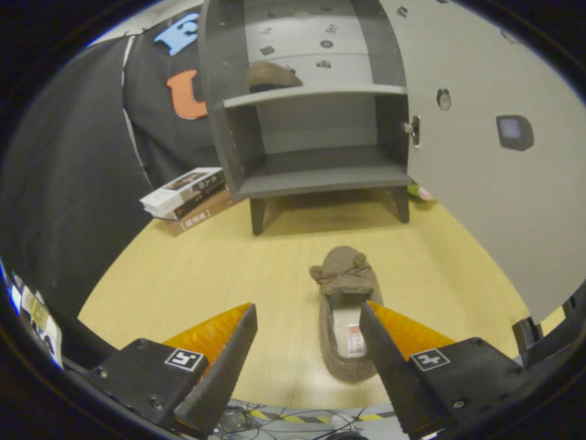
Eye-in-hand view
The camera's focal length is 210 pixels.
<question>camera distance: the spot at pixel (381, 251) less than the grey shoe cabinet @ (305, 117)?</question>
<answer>yep</answer>
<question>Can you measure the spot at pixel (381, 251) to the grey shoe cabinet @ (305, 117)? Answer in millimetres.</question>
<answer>approx. 469 mm</answer>
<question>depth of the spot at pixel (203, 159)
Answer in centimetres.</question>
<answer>approx. 81.8 cm</answer>
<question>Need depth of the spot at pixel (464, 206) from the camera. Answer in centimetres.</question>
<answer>approx. 20.2 cm</answer>
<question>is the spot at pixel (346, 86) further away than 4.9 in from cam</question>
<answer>yep</answer>
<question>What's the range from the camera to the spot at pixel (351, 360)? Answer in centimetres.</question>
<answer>approx. 15.4 cm</answer>
